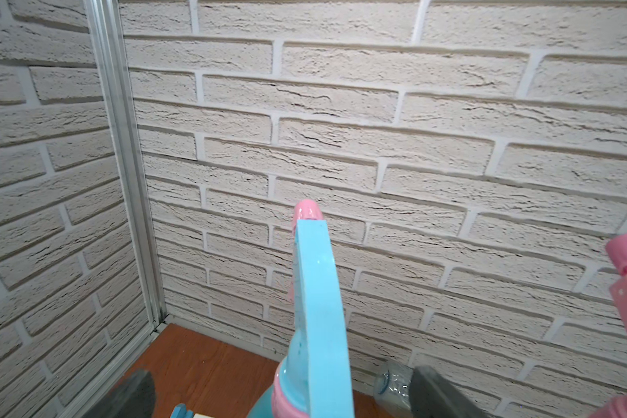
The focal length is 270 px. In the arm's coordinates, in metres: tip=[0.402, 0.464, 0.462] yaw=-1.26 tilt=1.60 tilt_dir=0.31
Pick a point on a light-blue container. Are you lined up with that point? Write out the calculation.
Light-blue container: at (312, 377)
Going straight down, the gripper lands at: (286, 384)
Offset right in the image ≈ 0.006 m
Offset up in the image ≈ -0.022 m (as if seen from straight overhead; perspective puts the point's pixel above the landing spot)
Image right, in the arm's axes = (cos(yaw), sin(yaw)) = (cos(-1.26), sin(-1.26)) = (0.306, -0.952)
Image up, in the arm's axes = (-sin(yaw), cos(yaw)) = (0.952, 0.306)
Move = offset right * image right + offset up * image up = 0.006 * (0.306, -0.952) + (-0.022) * (0.952, 0.306) = (-0.019, -0.012) m
Target = tip + move = (0.402, 0.464) + (-0.019, -0.012) = (0.383, 0.452) m
Distance to move = sqrt((-0.019)^2 + (-0.012)^2) = 0.022 m
Lined up (within 0.02 m)? 0.022 >= 0.02, so no
